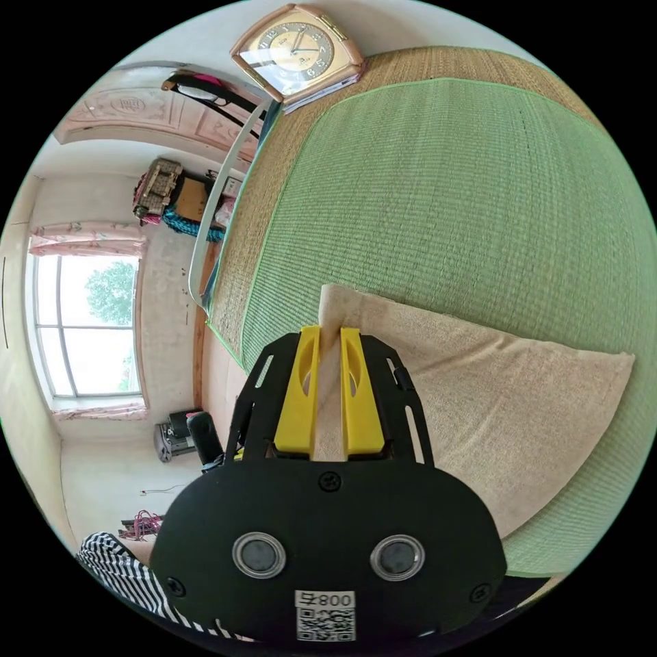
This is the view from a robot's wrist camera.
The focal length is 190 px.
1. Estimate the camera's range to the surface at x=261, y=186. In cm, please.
Approx. 46.8 centimetres.
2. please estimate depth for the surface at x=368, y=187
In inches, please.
Approx. 9.8 inches.
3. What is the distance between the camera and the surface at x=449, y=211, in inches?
Approx. 7.0 inches.
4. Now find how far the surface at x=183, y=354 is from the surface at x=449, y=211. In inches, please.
Approx. 142.1 inches.
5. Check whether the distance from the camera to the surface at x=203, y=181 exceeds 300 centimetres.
No.
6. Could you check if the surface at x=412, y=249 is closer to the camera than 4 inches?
No.
